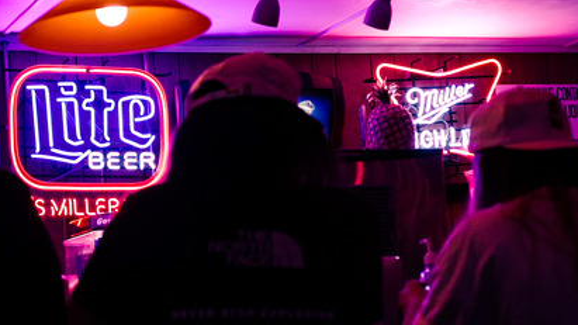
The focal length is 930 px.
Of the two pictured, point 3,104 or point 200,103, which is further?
point 3,104

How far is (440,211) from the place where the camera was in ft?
14.4

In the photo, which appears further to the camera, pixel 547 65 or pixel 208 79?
pixel 547 65

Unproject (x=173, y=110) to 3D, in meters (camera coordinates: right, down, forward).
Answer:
(-0.94, -0.42, 7.53)

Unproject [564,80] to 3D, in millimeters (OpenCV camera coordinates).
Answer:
(2593, -765, 8986)

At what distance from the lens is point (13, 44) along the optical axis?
7.16m

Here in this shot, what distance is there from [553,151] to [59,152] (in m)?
5.13

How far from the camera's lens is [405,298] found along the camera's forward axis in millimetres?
2724

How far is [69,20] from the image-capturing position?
327cm

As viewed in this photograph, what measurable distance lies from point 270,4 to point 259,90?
12.3 feet

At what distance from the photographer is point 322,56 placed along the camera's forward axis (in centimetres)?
822

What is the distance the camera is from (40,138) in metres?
6.91

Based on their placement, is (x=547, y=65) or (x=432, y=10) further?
(x=547, y=65)

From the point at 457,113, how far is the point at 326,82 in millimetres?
3441

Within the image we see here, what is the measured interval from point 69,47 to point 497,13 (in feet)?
15.9

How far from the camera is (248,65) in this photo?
1966 millimetres

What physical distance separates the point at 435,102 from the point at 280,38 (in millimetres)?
1557

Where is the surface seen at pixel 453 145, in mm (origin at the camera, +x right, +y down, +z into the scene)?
(1446, -146, 8316)

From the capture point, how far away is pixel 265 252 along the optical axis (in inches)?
67.3

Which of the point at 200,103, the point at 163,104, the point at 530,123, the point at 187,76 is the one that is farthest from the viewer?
the point at 187,76

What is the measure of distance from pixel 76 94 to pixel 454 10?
2934 mm

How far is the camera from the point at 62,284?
1728mm

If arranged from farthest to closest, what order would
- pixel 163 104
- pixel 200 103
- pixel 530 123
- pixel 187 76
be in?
pixel 187 76
pixel 163 104
pixel 530 123
pixel 200 103
